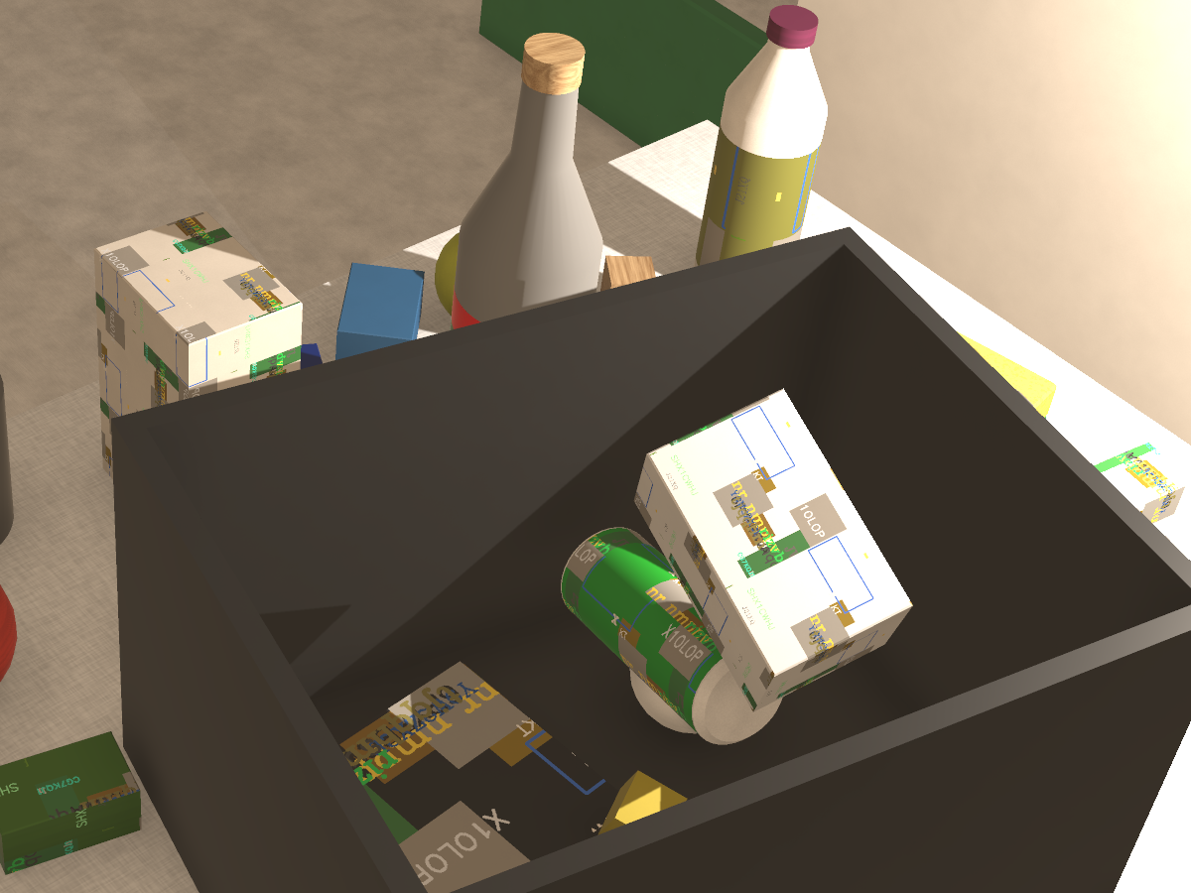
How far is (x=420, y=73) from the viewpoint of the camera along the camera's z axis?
306.7cm

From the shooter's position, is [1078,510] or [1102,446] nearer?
[1078,510]

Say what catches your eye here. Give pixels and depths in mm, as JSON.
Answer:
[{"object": "box", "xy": [66, 802], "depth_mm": 1029}, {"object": "block", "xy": [378, 309], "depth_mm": 1330}]

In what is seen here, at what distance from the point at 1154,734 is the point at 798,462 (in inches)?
7.99

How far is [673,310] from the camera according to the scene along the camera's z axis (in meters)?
1.082

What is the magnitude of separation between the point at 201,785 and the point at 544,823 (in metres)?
0.168

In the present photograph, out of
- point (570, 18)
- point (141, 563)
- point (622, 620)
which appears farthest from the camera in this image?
point (570, 18)

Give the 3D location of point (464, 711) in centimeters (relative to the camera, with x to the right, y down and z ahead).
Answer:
(-6.5, 13.3, 109.2)

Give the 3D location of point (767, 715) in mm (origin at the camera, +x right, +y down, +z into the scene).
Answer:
(82, 128, 1037)

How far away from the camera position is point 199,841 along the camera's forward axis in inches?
39.78

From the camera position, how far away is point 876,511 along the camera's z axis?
3.791ft

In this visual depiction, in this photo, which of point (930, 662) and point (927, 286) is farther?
point (927, 286)

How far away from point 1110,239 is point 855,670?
0.445 metres

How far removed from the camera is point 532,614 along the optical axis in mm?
1184

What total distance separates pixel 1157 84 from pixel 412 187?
5.173 feet

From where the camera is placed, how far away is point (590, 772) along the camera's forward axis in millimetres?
1072

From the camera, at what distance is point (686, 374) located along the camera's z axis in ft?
3.675

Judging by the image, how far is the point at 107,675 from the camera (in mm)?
1132
